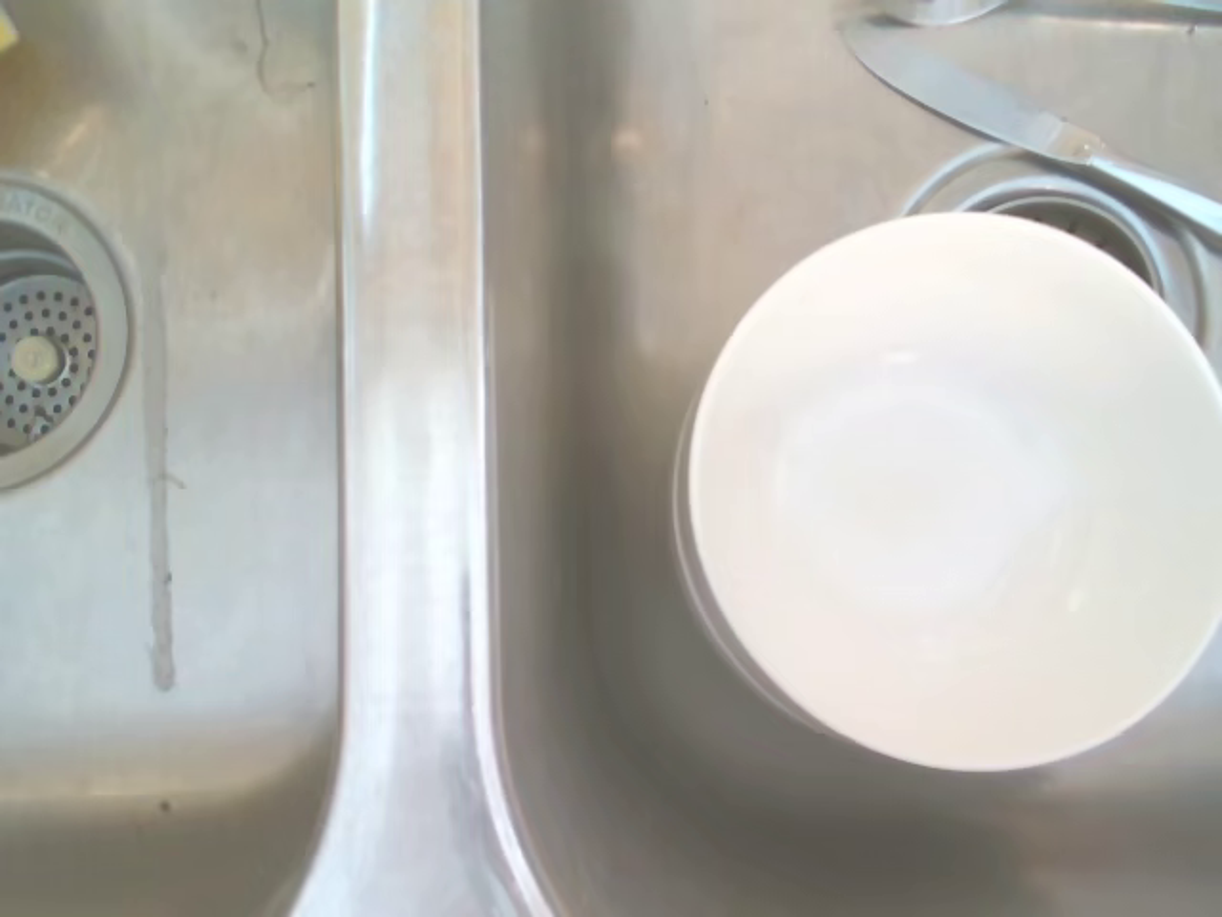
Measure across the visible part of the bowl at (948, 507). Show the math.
Real span ≈ 15.7 cm
Edges: (948, 214), (948, 768)
Span in pixels = 768 - 214 = 554 px
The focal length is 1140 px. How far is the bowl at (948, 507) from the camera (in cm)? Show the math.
Depth = focal length * real span / span in pixels = 1140 * 15.7 / 554 = 32.3 cm
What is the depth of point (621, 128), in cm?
43.7
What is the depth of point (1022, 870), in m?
0.41
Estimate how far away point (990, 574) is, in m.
0.35
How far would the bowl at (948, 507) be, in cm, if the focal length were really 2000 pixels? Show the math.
Depth = focal length * real span / span in pixels = 2000 * 15.7 / 554 = 56.7 cm
